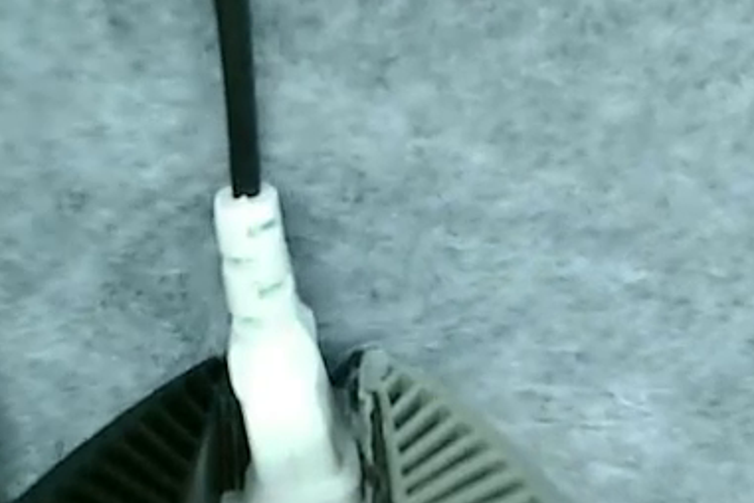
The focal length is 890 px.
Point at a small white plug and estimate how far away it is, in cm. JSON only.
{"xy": [280, 438], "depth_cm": 12.3}
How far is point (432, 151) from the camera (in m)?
0.123
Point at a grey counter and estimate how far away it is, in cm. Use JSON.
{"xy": [705, 72], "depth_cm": 11.4}
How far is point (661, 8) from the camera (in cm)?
11.0
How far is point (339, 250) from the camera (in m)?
0.132
